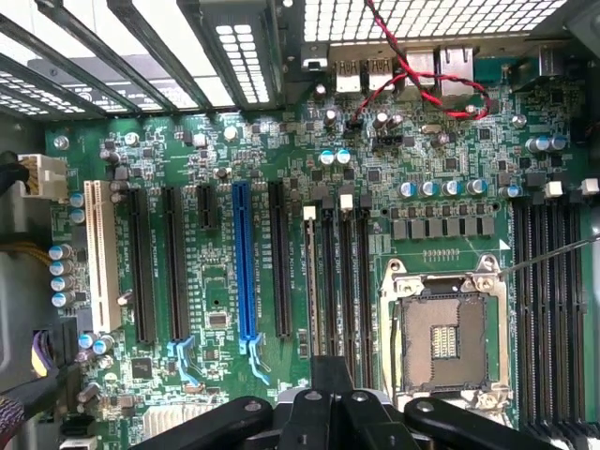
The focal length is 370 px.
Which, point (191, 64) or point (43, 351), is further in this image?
point (43, 351)

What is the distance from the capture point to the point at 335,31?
16.9 cm

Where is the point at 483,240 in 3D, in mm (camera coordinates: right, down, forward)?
(110, 7, 219)

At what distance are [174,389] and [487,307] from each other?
7.65 inches

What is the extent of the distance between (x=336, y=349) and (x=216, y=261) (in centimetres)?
8.8

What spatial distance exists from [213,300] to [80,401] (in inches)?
3.72

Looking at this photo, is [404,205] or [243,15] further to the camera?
[404,205]

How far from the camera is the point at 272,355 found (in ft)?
0.725

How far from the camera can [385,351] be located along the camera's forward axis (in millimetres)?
220

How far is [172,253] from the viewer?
0.214 metres

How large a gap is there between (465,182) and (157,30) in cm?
17.9

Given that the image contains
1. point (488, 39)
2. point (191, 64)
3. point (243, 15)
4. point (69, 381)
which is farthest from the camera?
point (69, 381)

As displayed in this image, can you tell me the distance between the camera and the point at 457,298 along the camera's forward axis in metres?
0.218

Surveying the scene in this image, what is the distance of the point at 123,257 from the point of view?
8.61 inches

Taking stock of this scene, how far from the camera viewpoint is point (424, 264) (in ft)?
0.719

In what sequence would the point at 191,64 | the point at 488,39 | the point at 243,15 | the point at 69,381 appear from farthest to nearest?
1. the point at 69,381
2. the point at 488,39
3. the point at 191,64
4. the point at 243,15

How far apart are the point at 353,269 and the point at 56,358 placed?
173 millimetres

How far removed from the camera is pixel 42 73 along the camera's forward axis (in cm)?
15.4

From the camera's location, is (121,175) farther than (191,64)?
Yes

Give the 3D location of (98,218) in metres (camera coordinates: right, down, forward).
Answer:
(-0.111, -0.006, 0.203)

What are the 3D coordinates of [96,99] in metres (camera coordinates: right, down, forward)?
(-0.106, -0.067, 0.190)

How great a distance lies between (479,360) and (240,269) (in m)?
0.152

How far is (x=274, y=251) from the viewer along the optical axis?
20.9cm
